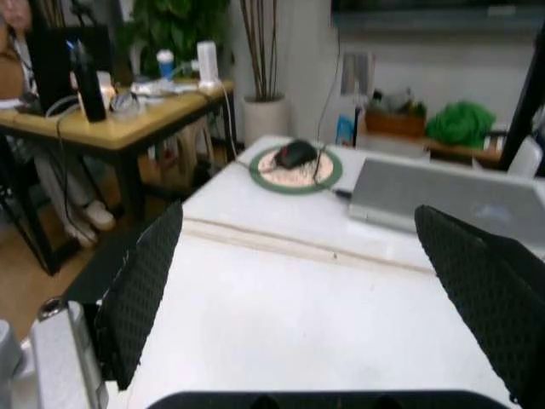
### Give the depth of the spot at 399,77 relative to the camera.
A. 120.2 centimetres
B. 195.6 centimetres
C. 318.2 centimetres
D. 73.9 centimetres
B.

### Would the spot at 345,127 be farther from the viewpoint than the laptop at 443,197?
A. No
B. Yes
B.

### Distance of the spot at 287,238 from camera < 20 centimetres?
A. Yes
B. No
B.

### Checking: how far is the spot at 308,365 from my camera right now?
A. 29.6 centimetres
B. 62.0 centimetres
A.

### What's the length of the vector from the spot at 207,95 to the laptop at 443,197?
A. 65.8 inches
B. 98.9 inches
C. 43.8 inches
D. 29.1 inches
C.

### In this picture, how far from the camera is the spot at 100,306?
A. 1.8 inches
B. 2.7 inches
B.

